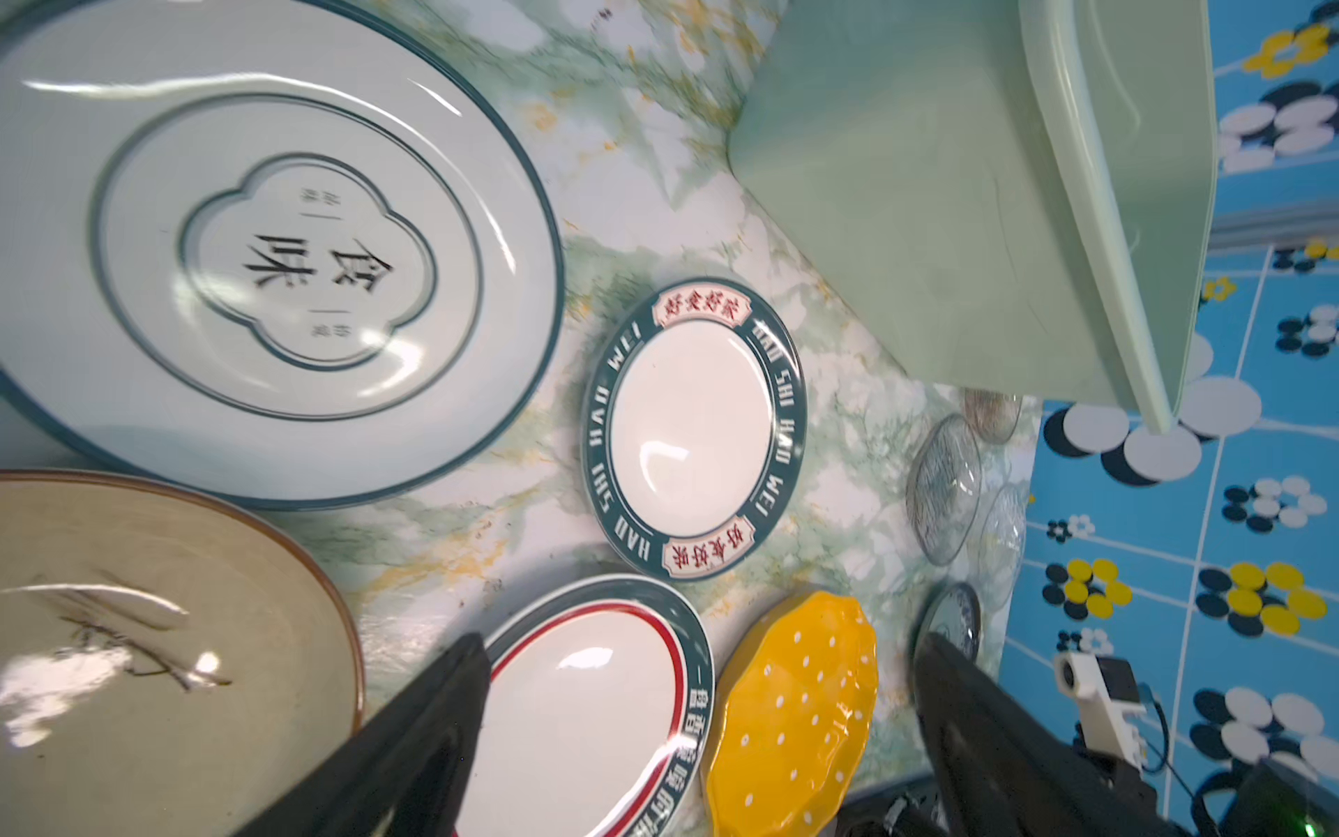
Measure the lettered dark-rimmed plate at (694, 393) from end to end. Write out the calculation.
Actual size: about 18.9 cm
Edge pixels: (694, 278), (694, 579)
Size in the image = 579 - 278 = 301 px
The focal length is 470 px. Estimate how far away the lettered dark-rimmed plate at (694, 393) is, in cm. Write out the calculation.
Depth = focal length * actual size / size in the image = 470 * 18.9 / 301 = 29.5 cm
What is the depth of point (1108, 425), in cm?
72.1
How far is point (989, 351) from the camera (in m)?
0.346
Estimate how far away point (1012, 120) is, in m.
0.195
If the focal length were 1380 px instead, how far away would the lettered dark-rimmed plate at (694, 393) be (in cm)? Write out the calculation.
Depth = focal length * actual size / size in the image = 1380 * 18.9 / 301 = 86.7 cm
